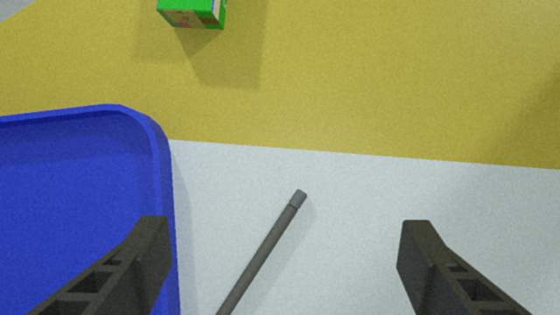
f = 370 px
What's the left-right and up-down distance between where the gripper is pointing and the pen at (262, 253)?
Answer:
left by 0.5 inches / down by 2.2 inches
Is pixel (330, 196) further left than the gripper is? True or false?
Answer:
false
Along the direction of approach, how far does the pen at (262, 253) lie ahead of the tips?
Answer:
2.8 inches
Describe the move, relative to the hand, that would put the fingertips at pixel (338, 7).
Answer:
right by 1.2 inches / up by 2.8 inches / forward by 5.4 inches
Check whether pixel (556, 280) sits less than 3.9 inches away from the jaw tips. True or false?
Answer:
false
